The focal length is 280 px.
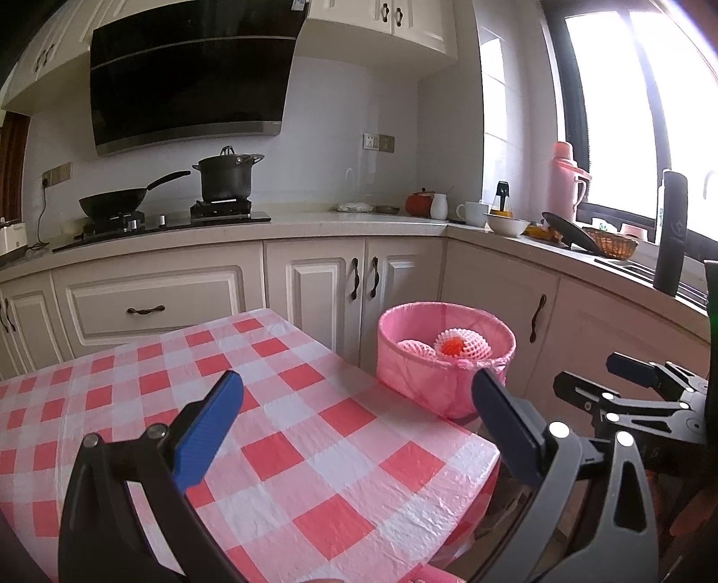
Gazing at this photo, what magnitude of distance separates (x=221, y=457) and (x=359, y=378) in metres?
0.243

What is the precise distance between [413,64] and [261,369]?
149.1cm

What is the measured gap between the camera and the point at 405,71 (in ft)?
3.628

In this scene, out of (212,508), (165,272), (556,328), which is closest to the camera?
(212,508)

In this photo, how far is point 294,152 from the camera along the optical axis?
114.2 cm

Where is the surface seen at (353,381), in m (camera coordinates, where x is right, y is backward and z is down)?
(-0.008, -0.416, 0.134)

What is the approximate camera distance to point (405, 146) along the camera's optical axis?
1327 mm

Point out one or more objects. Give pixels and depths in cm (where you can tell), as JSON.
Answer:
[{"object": "wok", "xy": [117, 206]}, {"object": "bowl", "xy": [507, 224], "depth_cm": 67.2}, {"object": "red-and-white checked tablecloth", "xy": [269, 431], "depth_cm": 30.3}, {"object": "pot", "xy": [227, 177], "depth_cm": 79.0}, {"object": "pink bag", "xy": [431, 377], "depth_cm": 34.2}, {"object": "pink flask", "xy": [568, 184], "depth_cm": 72.6}]

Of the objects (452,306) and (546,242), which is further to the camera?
(546,242)

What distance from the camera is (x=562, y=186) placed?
74.7cm

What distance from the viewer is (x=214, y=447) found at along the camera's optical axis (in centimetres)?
8.2

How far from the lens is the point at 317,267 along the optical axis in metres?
0.782

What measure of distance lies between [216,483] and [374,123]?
1.496m

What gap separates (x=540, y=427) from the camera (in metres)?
0.071

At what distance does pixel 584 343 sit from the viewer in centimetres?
46.4

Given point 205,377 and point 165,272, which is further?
point 165,272

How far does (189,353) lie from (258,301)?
31.9 centimetres

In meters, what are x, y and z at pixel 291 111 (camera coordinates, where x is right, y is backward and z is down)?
(-0.311, -1.064, -0.859)
